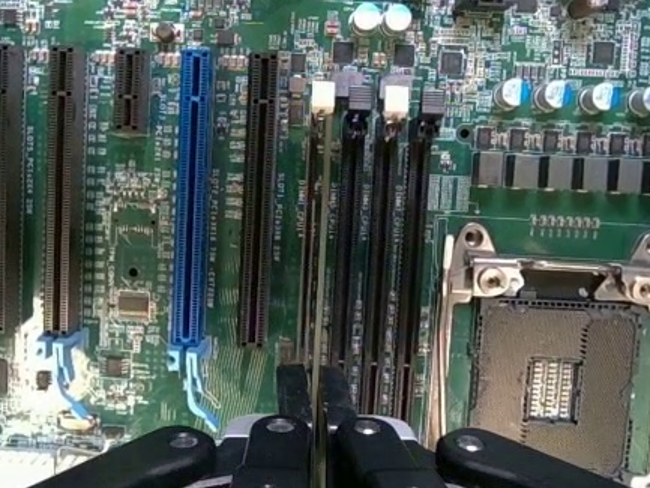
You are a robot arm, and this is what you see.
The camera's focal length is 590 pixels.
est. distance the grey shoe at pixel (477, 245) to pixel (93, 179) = not visible
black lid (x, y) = black lid not visible
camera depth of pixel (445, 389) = 7.6 in
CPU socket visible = yes
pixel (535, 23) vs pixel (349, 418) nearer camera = pixel (349, 418)
